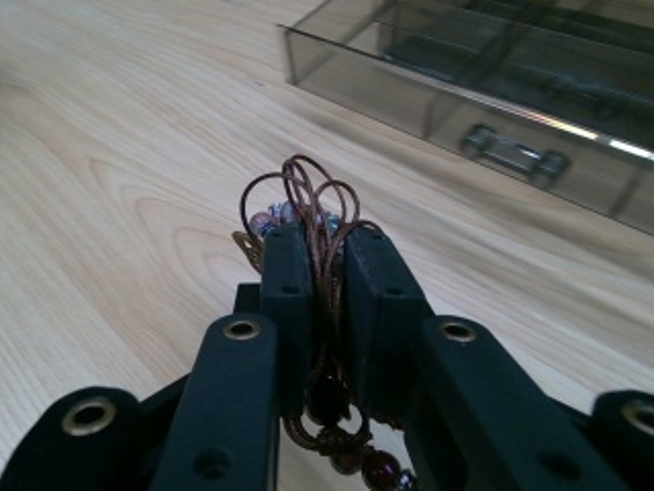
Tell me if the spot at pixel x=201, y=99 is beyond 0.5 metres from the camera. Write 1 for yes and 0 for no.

0

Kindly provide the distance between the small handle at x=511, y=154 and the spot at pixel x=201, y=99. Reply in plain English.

Approximately 0.179 metres.

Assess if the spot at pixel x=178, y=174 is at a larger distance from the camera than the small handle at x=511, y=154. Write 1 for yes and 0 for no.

1

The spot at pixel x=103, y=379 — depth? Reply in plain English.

0.146 metres or so.

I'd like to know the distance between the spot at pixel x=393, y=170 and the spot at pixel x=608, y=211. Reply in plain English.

About 0.089 metres.

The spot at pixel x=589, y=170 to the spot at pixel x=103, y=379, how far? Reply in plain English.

Roughly 0.176 metres.

